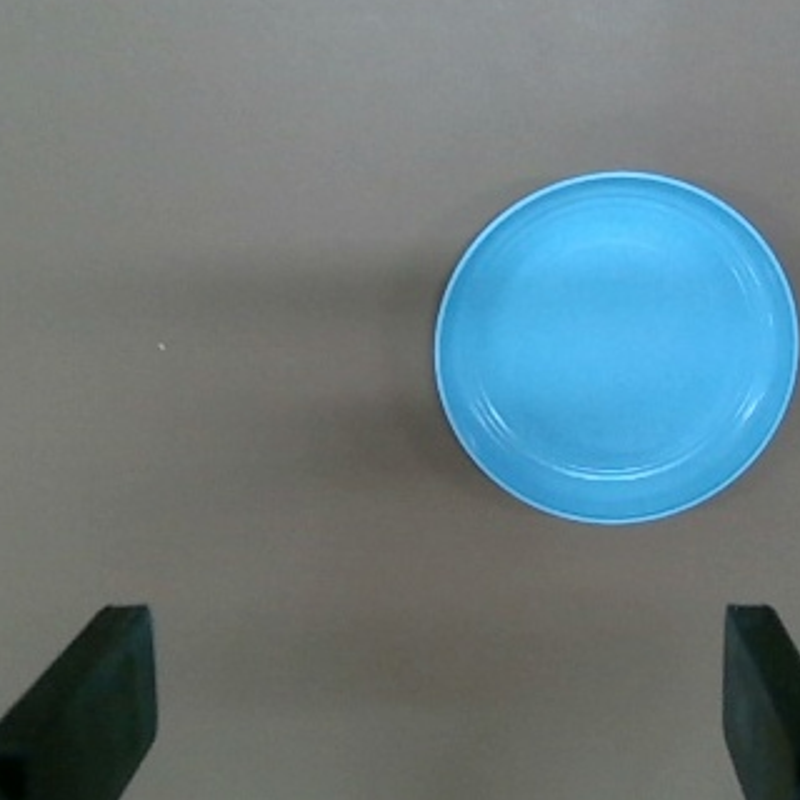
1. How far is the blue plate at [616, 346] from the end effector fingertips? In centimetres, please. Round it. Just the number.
38
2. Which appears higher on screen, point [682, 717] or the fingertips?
the fingertips
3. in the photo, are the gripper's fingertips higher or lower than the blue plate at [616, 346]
lower
